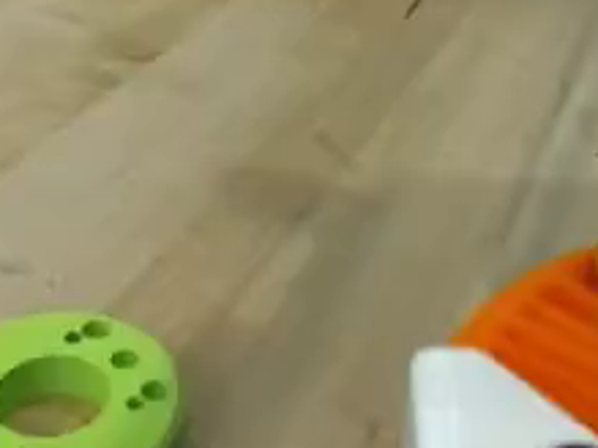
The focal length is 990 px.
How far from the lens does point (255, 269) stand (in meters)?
0.43

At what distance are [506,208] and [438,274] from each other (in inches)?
2.69

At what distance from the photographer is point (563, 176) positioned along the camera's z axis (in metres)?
0.51

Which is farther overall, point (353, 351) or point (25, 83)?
point (25, 83)

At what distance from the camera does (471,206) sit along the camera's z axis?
19.14 inches

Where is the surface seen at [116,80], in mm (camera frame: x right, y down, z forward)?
(-99, -79, 553)

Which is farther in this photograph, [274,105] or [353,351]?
[274,105]

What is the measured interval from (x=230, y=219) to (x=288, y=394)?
0.11 metres

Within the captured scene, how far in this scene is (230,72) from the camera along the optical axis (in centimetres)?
57.0

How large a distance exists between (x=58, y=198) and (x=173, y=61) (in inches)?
5.71

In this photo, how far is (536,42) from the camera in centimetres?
64.2

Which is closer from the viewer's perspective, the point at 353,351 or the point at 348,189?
the point at 353,351

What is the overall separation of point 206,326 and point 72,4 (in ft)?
0.98

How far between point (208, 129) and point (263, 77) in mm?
67

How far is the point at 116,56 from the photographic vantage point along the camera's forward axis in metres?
0.57

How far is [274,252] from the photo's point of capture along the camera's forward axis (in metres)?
0.44

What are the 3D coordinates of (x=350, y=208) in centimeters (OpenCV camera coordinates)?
(2.5, -0.7, 47.6)

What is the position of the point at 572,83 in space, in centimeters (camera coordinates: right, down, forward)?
(16.8, -8.6, 60.1)

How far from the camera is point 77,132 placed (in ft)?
1.66

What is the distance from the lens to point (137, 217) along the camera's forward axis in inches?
17.93

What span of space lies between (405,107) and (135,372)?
265mm
